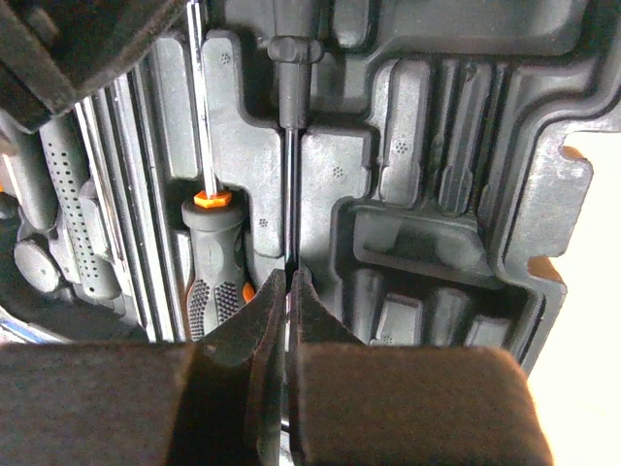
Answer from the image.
(1) How much does the wrist need to advance for the fingertips to be even with the black collar near 291,49 in meters? Round it. Just the number.
Solution: 0.03
(2) what sideways move puts the gripper in line with the seated screwdriver near 213,277 in meters? Round it. Just the number. Use signs: + is left.
Solution: 0.03
(3) how far the thin black shaft near 289,194 from gripper fingers
Measure in meters. Round it. Just the number.
Solution: 0.04
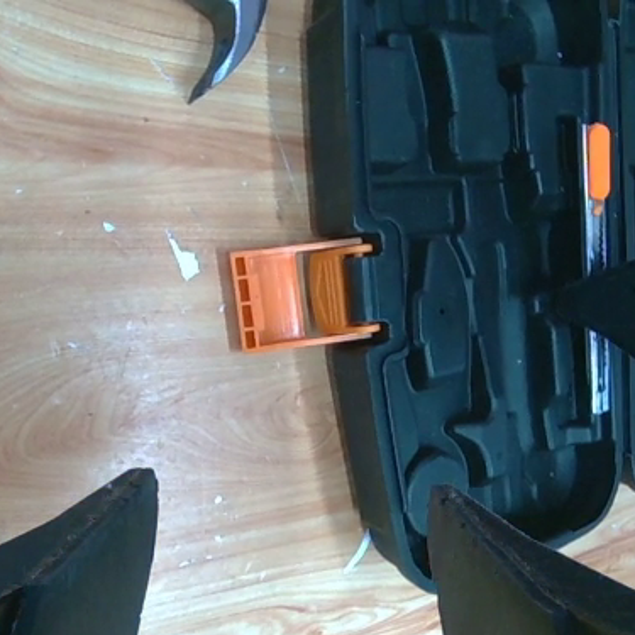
(4) How much does the wrist need to advance for the fingertips to be even with the small ribbed orange clasp near 300,292 in meters? Round it. Just the number.
Solution: 0.11
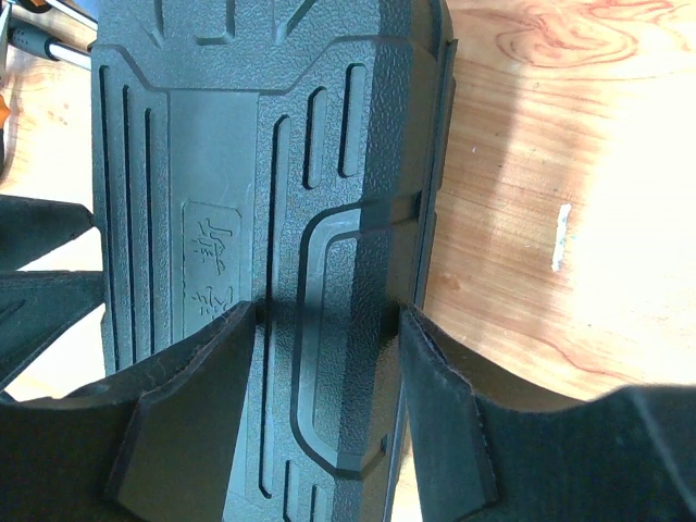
(5) How much does the wrist need to advance for the fingertips to be even with the case near 218,131 in meters? Round it. Just the number.
Solution: 0.04
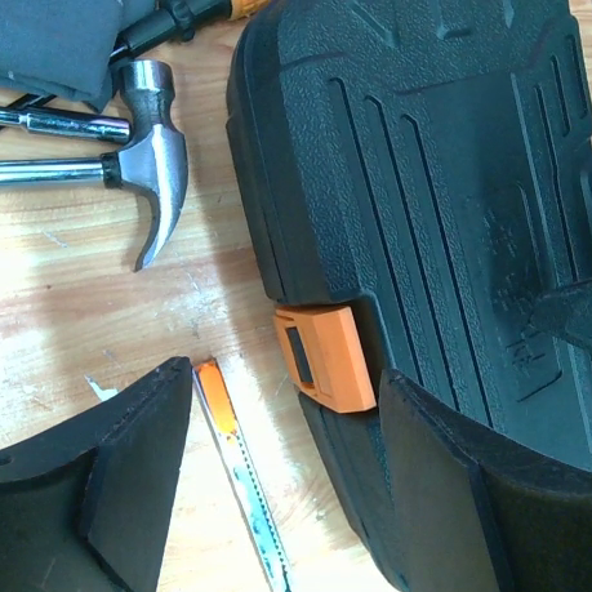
(6) How much does the wrist need to advance for the fingertips to be even with the steel-headed hammer near 156,174 in meters? Round it. Just the number.
Solution: 0.07
